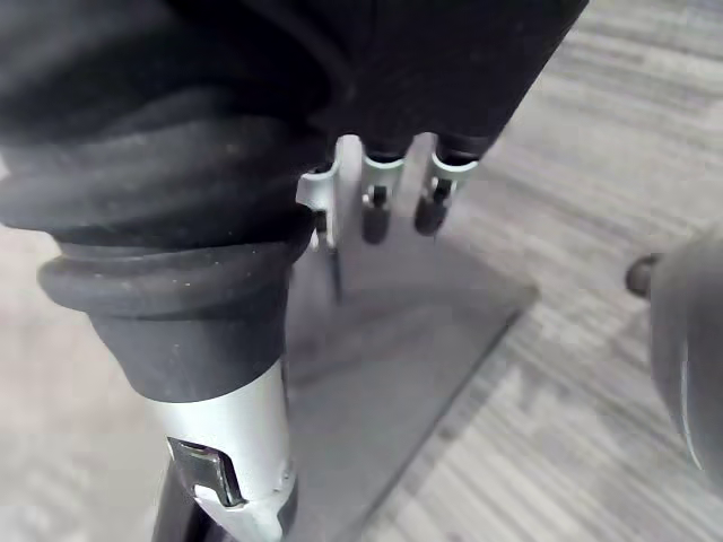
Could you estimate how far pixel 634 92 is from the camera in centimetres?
49.3

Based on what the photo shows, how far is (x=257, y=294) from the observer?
6.0 cm

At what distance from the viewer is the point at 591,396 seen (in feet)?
1.831

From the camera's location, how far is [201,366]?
2.36 inches

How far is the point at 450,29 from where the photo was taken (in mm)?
66

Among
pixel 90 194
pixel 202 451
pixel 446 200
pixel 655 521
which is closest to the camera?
pixel 90 194

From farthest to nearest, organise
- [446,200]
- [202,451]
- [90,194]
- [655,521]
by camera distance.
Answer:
[655,521] → [446,200] → [202,451] → [90,194]

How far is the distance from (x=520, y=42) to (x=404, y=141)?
0.039 metres

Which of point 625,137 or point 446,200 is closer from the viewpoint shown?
point 446,200

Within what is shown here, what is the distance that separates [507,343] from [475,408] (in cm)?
14.5

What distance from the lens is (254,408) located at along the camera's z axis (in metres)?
0.069

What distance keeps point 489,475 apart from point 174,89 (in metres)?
0.646

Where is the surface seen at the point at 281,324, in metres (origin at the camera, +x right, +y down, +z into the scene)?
(-0.014, 0.008, 0.068)

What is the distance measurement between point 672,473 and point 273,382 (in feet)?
2.287

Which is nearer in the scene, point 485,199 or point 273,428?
point 273,428

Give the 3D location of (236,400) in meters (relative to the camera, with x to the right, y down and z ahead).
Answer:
(-0.022, 0.022, 0.066)

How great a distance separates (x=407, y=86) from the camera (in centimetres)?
7.9

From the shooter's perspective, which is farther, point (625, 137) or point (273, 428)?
point (625, 137)

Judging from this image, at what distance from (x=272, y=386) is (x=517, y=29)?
88mm

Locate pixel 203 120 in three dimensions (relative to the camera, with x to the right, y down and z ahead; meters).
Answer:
(-0.021, -0.023, 0.048)

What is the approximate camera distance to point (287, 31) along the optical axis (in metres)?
0.051

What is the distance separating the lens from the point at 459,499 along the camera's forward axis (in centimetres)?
53.6

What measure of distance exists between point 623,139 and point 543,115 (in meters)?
0.123
